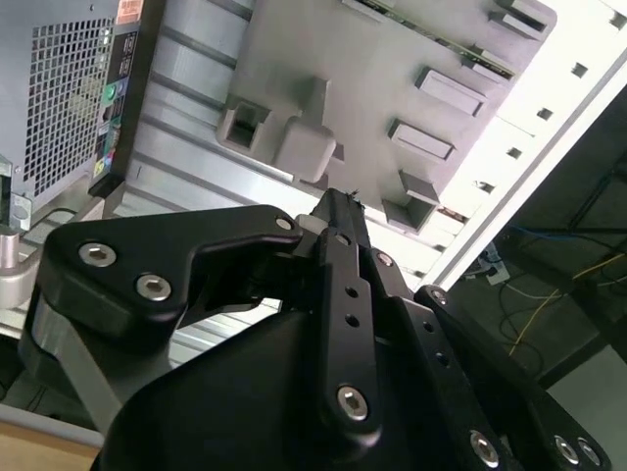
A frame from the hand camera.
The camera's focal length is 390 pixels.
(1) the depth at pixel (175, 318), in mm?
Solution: about 70 mm
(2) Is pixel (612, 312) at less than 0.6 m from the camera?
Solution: nope
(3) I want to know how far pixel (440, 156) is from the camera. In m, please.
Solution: about 0.35 m
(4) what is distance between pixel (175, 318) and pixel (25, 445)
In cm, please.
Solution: about 115 cm
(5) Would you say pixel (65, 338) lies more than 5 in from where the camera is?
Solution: nope
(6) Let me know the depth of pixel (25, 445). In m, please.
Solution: about 0.90 m
